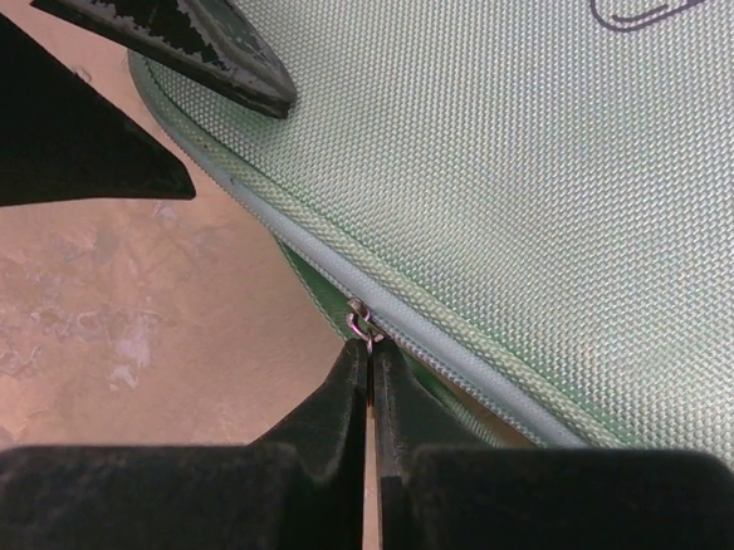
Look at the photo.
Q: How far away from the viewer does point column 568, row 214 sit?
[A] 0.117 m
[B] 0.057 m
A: A
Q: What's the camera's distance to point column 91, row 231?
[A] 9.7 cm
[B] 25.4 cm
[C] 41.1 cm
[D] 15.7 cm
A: B
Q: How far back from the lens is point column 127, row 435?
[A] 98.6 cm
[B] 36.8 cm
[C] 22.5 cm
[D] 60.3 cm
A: C
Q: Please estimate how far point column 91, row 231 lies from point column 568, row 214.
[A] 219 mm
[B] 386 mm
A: A
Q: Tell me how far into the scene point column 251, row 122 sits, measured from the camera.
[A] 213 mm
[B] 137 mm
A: B
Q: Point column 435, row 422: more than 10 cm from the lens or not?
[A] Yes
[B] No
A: B
